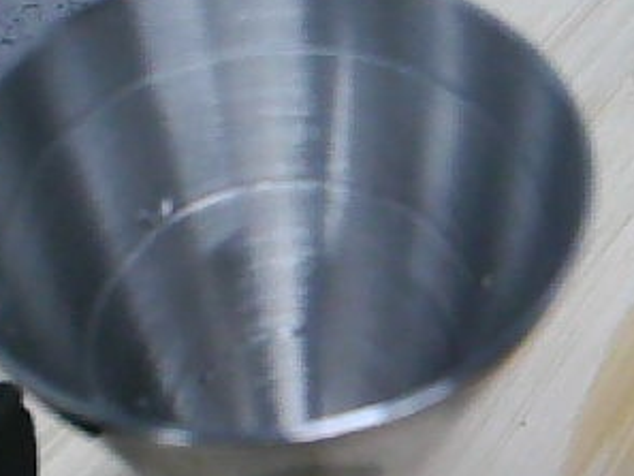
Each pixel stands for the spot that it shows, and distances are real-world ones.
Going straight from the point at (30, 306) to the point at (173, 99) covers 2cm.
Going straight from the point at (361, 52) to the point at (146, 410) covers 4cm.
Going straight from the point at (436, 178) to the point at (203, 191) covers 2cm.
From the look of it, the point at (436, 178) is 9cm from the camera.
